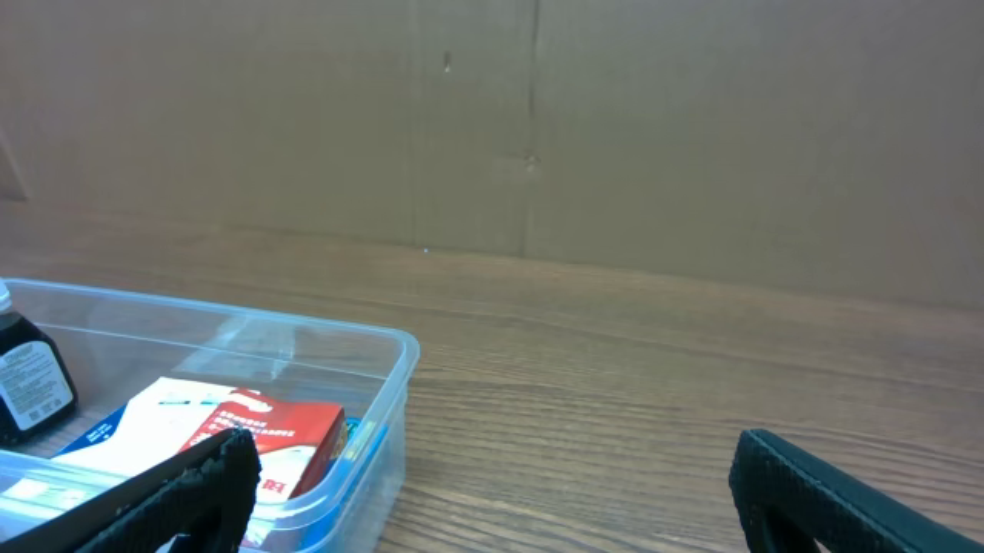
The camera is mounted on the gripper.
Right now, the container at pixel (392, 403) is 156 mm from the gripper tips.
To grasp the red box at pixel (279, 438), the jaws have to slide left.
The scene depth at the red box at pixel (279, 438) is 262 mm.
